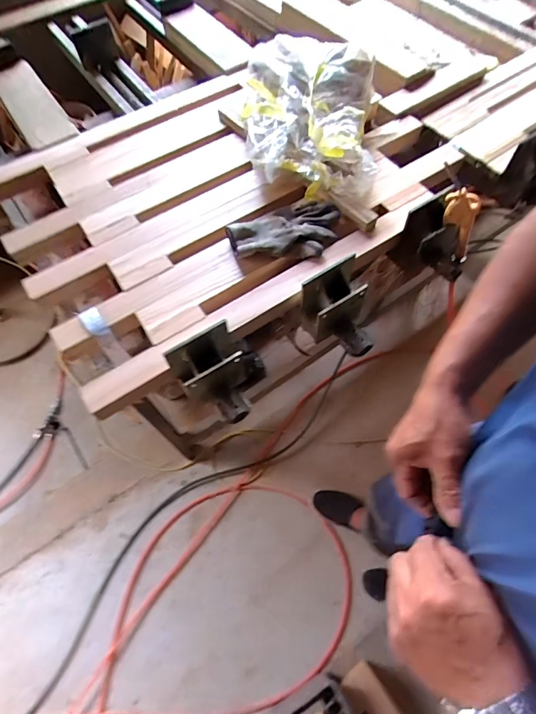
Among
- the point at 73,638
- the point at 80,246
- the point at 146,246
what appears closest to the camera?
the point at 146,246

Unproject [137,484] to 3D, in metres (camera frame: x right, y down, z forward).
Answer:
(-0.436, 0.427, 1.333)

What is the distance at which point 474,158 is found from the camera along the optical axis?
2.710ft

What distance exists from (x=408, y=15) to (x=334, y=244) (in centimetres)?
45.7

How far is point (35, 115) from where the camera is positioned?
89.2 centimetres

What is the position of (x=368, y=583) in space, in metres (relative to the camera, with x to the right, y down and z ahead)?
(0.294, 0.660, 1.166)

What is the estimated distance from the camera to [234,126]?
2.669 ft

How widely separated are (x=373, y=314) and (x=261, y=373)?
469 mm

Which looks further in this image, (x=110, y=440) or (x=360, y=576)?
(x=110, y=440)

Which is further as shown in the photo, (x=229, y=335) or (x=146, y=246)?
(x=146, y=246)

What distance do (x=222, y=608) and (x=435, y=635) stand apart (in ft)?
3.55

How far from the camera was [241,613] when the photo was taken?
119.2 centimetres

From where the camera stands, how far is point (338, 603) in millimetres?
1175

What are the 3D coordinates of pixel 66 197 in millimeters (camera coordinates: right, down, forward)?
(-385, -306, 763)

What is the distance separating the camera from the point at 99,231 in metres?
0.75

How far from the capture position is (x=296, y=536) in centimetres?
125.8

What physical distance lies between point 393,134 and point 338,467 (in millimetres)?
967

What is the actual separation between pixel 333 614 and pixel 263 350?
86.5 cm

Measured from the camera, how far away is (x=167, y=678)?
3.622 ft

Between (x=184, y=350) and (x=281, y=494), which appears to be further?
(x=281, y=494)

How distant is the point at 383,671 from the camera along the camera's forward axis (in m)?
1.10

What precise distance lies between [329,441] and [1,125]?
4.954ft

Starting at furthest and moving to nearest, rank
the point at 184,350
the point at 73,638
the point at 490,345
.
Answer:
the point at 73,638, the point at 184,350, the point at 490,345
